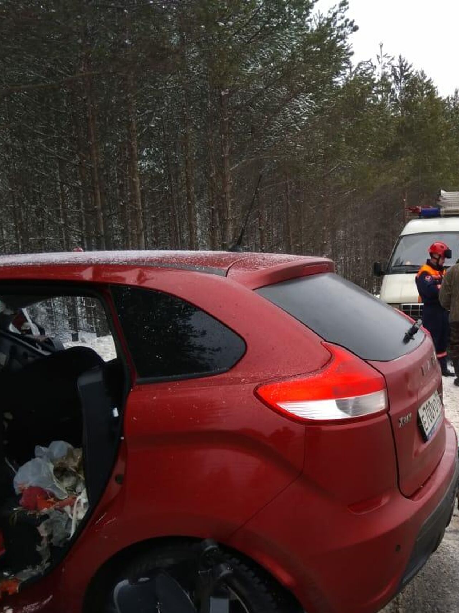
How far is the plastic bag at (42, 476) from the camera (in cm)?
269.1
